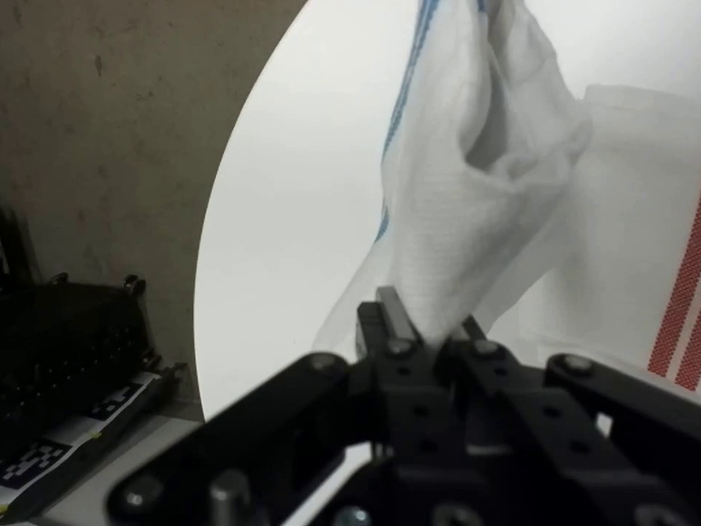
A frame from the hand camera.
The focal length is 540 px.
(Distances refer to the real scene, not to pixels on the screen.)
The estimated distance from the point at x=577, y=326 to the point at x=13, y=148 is 1.994 meters.
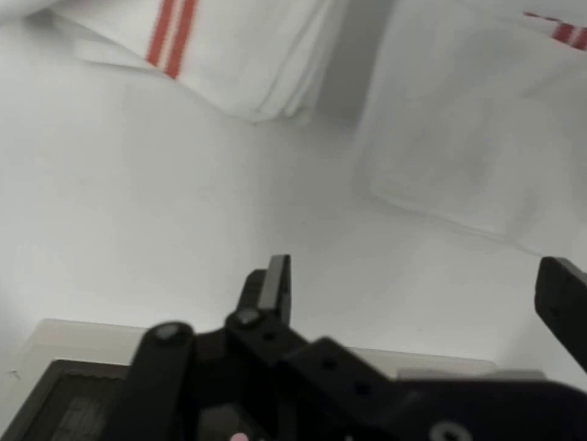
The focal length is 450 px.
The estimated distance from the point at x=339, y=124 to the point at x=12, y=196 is 0.265 meters.
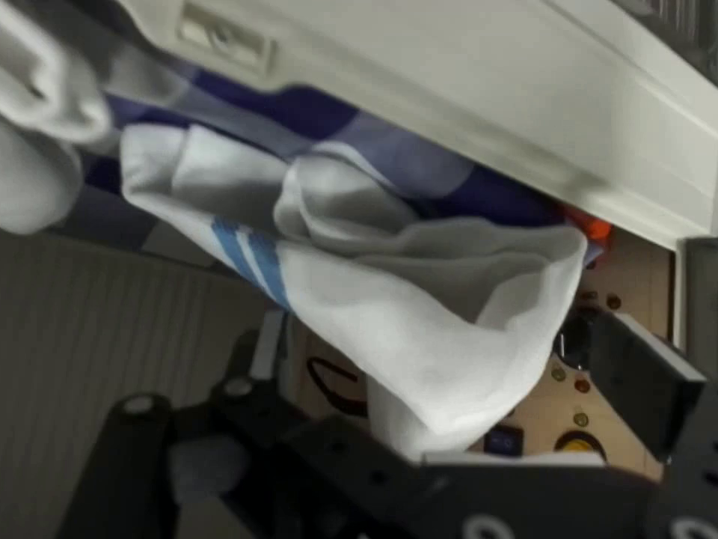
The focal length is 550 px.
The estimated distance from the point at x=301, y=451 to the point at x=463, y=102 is 0.097 meters.
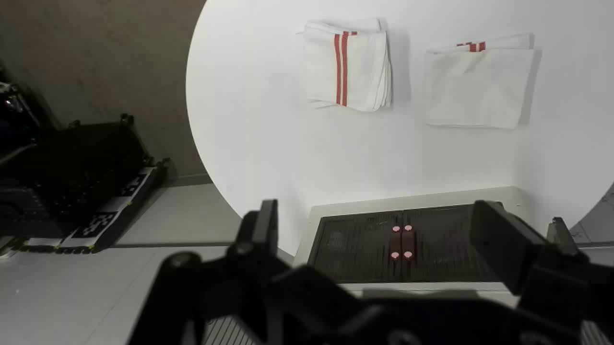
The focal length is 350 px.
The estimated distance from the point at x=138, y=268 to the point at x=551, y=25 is 1.481 meters.
